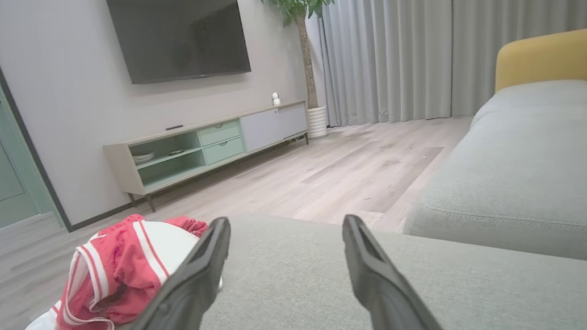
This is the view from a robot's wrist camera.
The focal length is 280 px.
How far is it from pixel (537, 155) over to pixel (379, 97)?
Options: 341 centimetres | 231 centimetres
341 centimetres
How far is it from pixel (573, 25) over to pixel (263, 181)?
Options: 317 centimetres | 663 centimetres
317 centimetres
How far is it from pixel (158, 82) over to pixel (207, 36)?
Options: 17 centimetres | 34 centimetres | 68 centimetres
68 centimetres
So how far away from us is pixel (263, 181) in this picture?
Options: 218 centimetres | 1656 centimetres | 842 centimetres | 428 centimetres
218 centimetres
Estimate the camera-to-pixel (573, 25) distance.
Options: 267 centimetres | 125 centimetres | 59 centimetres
267 centimetres
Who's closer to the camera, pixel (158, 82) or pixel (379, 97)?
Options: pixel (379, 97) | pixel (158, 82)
pixel (158, 82)
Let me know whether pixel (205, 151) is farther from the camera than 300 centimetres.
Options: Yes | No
No
